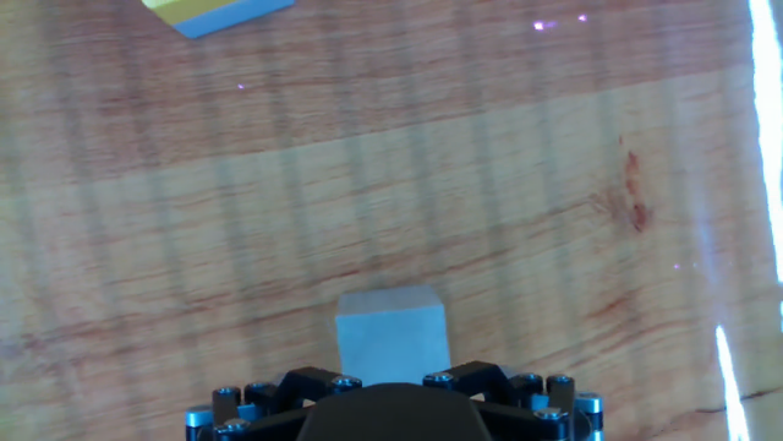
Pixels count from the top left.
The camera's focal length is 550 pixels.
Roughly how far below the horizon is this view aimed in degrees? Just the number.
84
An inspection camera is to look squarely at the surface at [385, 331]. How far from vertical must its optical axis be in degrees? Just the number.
3
